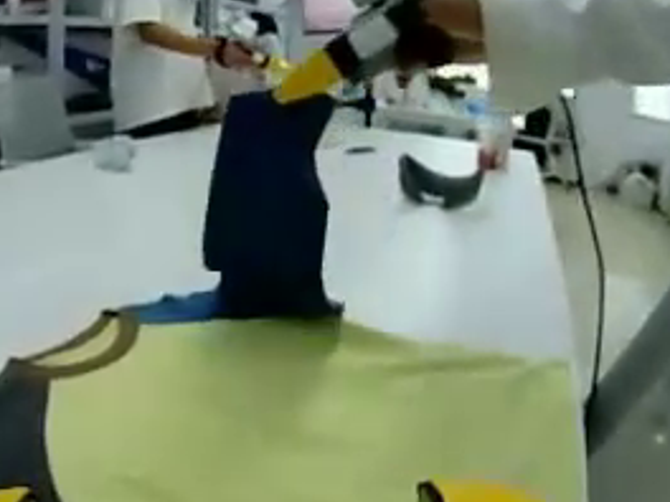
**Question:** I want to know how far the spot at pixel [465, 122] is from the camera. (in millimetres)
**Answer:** That's 3499 mm.

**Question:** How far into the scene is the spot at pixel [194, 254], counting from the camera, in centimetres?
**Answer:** Approximately 66.7 cm.

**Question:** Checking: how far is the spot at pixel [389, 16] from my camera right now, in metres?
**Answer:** 0.361 m or so.

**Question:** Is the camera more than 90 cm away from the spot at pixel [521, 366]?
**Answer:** Nope.

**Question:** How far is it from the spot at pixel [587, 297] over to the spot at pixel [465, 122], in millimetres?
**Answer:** I'd say 1441 mm.

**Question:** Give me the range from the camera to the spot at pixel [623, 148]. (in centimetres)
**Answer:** Its depth is about 497.9 cm.

